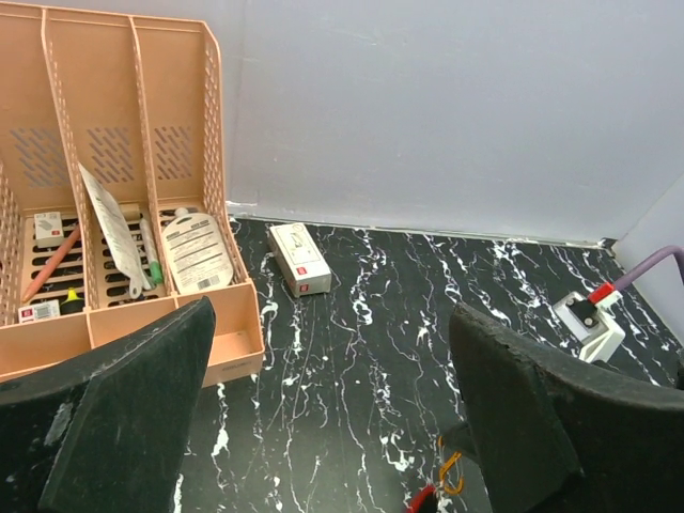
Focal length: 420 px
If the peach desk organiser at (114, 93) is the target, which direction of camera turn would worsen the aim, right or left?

right

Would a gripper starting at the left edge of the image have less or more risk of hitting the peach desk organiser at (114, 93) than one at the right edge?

more

